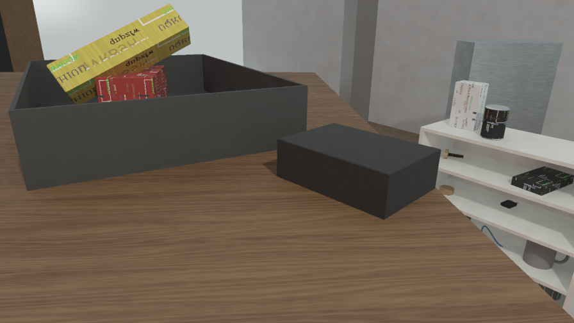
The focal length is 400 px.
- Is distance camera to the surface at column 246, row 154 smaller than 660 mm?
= yes
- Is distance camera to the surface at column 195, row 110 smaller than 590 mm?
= yes
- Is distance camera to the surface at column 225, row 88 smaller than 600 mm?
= no
